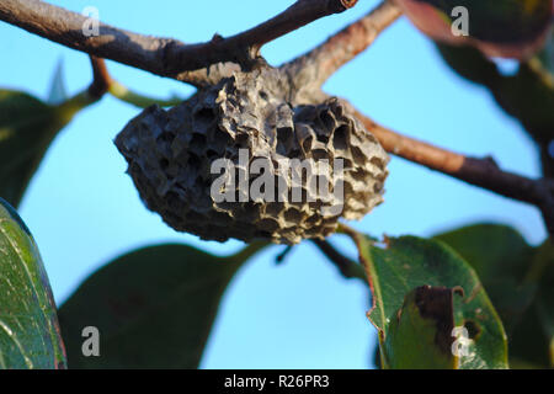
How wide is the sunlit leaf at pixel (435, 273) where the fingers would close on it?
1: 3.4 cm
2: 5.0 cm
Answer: 1
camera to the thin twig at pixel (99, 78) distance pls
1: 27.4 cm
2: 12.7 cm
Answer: 1
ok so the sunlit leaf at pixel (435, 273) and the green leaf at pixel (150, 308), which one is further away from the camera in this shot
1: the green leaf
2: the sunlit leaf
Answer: 1
